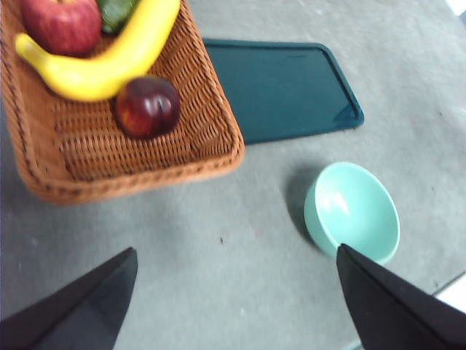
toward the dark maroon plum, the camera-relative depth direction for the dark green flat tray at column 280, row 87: closer
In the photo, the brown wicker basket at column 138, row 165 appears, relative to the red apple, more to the right.
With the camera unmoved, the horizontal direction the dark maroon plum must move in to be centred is right.
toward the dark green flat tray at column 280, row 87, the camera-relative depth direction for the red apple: farther
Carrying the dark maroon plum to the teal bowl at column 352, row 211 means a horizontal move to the right in the frame.
